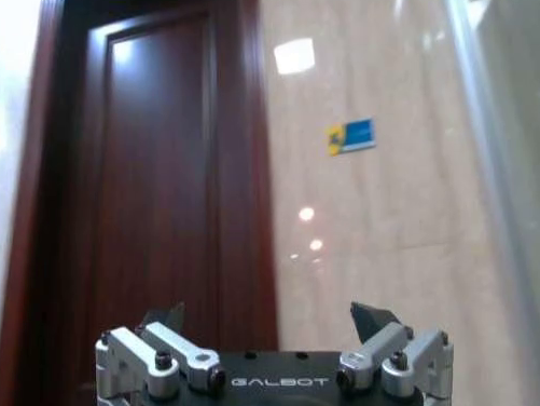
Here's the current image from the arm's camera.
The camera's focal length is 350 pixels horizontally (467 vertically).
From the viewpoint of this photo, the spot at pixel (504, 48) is 86.6 cm away.
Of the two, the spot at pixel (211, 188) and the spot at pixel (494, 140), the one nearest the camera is the spot at pixel (494, 140).
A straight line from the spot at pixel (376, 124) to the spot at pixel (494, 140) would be 25.9 cm long.
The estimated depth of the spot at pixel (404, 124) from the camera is 91.1 cm.
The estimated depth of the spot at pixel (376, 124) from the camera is 92.6 cm.
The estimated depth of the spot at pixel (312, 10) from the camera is 104.1 cm.
